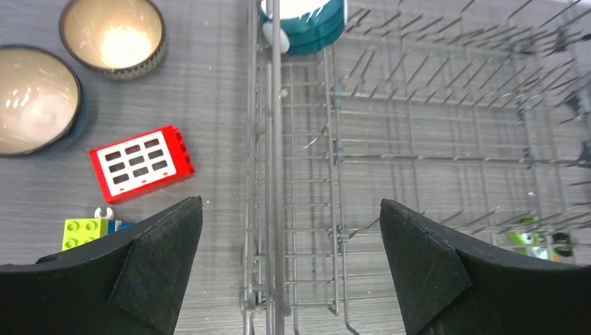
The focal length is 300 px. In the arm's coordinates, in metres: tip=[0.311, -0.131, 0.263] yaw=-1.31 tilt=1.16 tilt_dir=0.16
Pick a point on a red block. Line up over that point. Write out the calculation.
Red block: pixel (140, 164)
Going straight down, the gripper lands at: (286, 208)
Error right in the image ≈ -0.133 m
Error up in the image ≈ 0.077 m
Image right, in the arm's axes = (cos(yaw), sin(yaw)) = (cos(-1.31), sin(-1.31)) = (0.258, -0.966)
Image up, in the arm's axes = (-sin(yaw), cos(yaw)) = (0.966, 0.258)
Move = error right · image right + error up · image up = -0.133 · (0.258, -0.966) + 0.077 · (0.966, 0.258) = (0.040, 0.148) m
Target = tip + move = (0.311, -0.131) + (0.040, 0.148) = (0.351, 0.017) m
Length of the move = √(0.040² + 0.148²) = 0.153 m
Already lined up (within 0.02 m)? 0.153 ≥ 0.02, so no
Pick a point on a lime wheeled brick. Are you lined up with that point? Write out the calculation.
Lime wheeled brick: pixel (83, 229)
Going straight down, the gripper lands at: (286, 208)
Error right in the image ≈ -0.168 m
Error up in the image ≈ -0.001 m
Image right, in the arm's axes = (cos(yaw), sin(yaw)) = (cos(-1.31), sin(-1.31)) = (0.258, -0.966)
Image up, in the arm's axes = (-sin(yaw), cos(yaw)) = (0.966, 0.258)
Move = error right · image right + error up · image up = -0.168 · (0.258, -0.966) + (-0.001) · (0.966, 0.258) = (-0.044, 0.162) m
Target = tip + move = (0.311, -0.131) + (-0.044, 0.162) = (0.267, 0.031) m
Length of the move = √((-0.044)² + 0.162²) = 0.168 m
Lined up (within 0.02 m)? 0.168 ≥ 0.02, so no
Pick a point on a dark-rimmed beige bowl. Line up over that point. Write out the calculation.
Dark-rimmed beige bowl: pixel (111, 29)
Going straight down, the gripper lands at: (286, 208)
Error right in the image ≈ -0.188 m
Error up in the image ≈ 0.249 m
Image right, in the arm's axes = (cos(yaw), sin(yaw)) = (cos(-1.31), sin(-1.31)) = (0.258, -0.966)
Image up, in the arm's axes = (-sin(yaw), cos(yaw)) = (0.966, 0.258)
Move = error right · image right + error up · image up = -0.188 · (0.258, -0.966) + 0.249 · (0.966, 0.258) = (0.192, 0.246) m
Target = tip + move = (0.311, -0.131) + (0.192, 0.246) = (0.503, 0.115) m
Length of the move = √(0.192² + 0.246²) = 0.312 m
Already lined up (within 0.02 m)? 0.312 ≥ 0.02, so no
